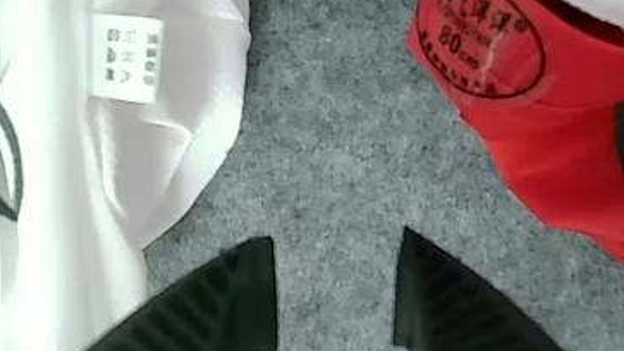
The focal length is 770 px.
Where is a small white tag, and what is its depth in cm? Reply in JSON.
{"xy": [128, 43], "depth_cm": 12.2}
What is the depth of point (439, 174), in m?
0.19
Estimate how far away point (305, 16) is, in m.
0.18
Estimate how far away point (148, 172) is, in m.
0.15
